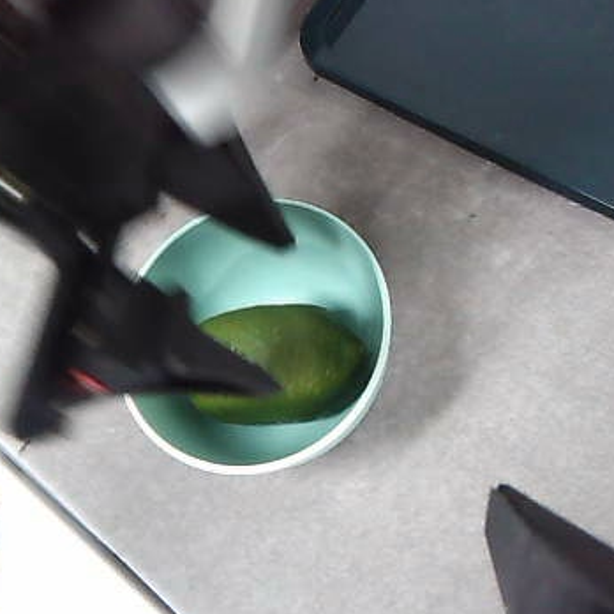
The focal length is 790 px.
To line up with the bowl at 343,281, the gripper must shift right.
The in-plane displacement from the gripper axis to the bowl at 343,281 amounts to 1.8in right and 1.6in down.
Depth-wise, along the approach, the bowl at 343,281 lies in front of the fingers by 9.4in.
